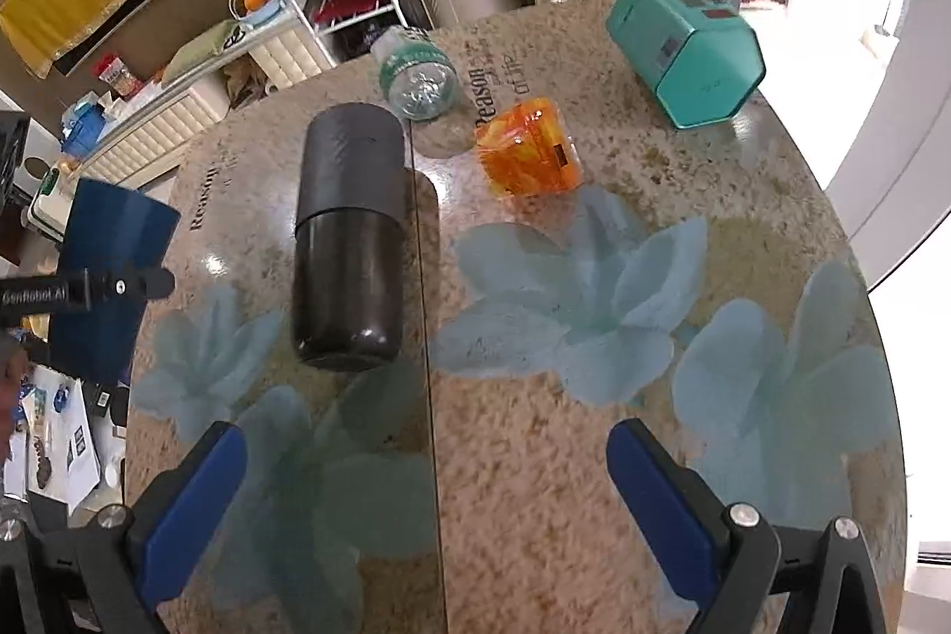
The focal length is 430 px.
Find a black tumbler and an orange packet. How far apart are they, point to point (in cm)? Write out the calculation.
Black tumbler: pixel (353, 175), depth ≈ 26.2 cm
Orange packet: pixel (524, 150), depth ≈ 24.6 cm
Difference across the image ≈ 10.6 cm
Depth difference = 26.2 - 24.6 = 1.6 cm
Straight-line distance = sqrt(difference across the image^2 + depth difference^2) = sqrt(10.6^2 + 1.6^2) = 10.7 cm
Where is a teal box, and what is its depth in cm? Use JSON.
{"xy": [688, 45], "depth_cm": 20.5}
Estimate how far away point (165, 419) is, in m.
0.34
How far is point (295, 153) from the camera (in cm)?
40.6
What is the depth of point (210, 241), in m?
0.40
